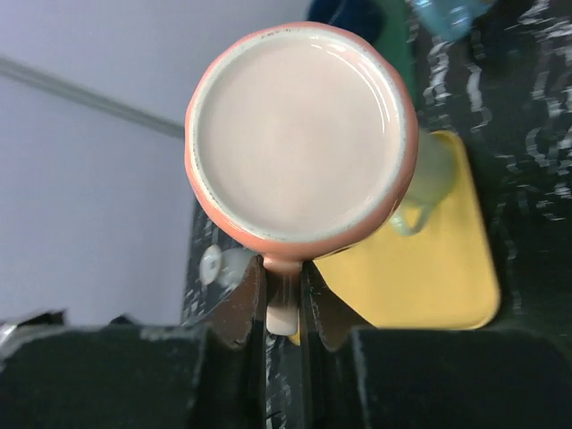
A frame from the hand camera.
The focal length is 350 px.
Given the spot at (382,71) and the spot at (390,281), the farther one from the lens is the spot at (390,281).
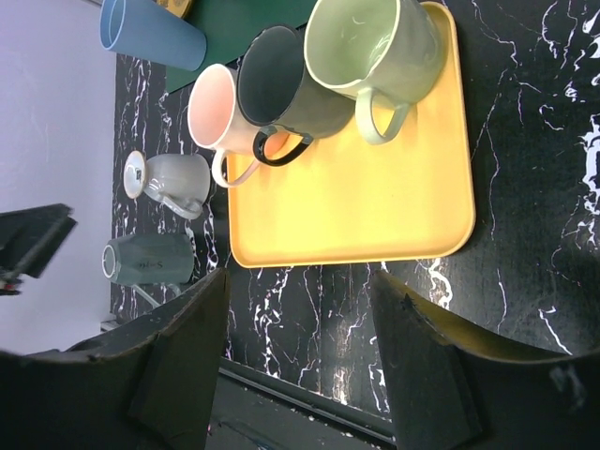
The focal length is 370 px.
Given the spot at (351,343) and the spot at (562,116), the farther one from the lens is the spot at (351,343).
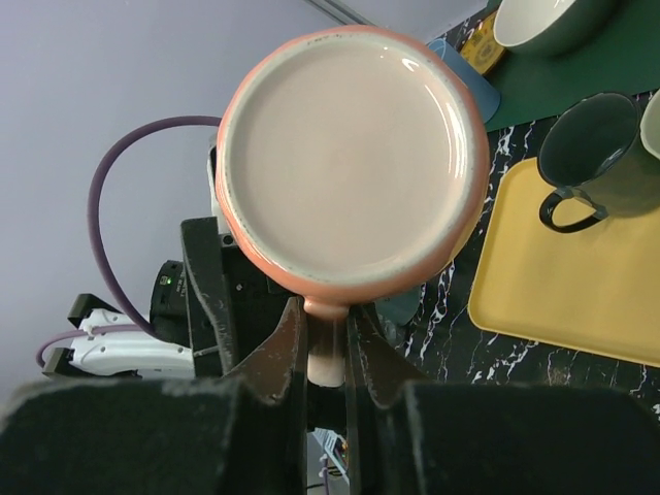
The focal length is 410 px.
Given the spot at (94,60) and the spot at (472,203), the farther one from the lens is the spot at (94,60).
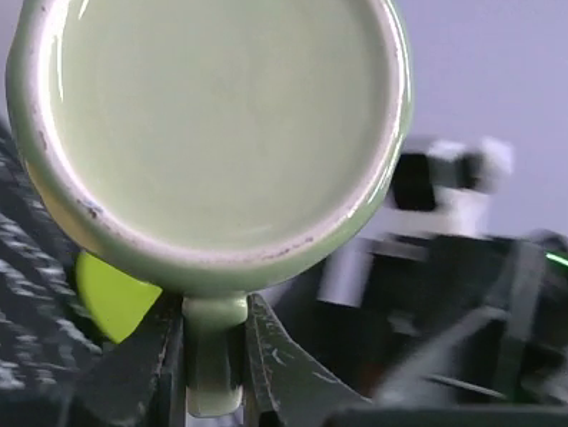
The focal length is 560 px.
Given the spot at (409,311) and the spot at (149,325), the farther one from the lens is the spot at (409,311).
